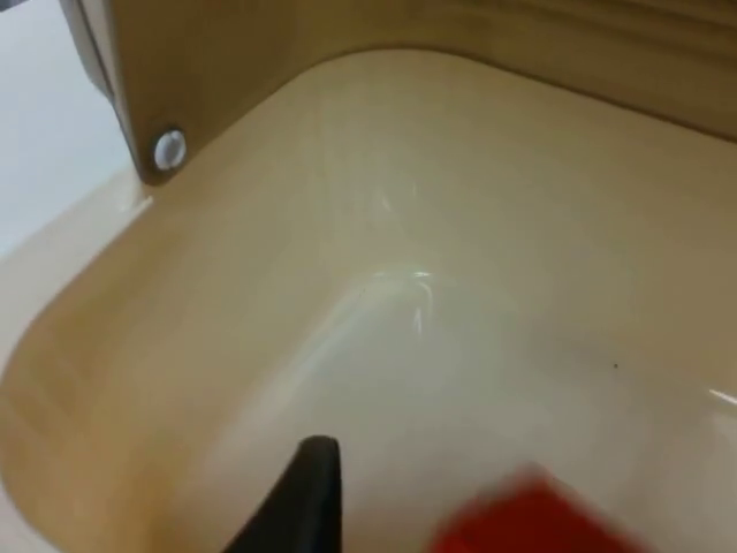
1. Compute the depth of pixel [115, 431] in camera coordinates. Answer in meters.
0.235
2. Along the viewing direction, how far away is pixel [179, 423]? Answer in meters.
0.269
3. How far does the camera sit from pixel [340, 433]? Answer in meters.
0.302
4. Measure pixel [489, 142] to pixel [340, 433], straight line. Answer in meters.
0.139
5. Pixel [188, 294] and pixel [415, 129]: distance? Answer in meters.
0.121
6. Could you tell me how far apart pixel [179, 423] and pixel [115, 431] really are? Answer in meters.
0.036
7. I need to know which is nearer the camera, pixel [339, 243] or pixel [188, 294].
pixel [188, 294]
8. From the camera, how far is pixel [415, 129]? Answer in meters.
0.300
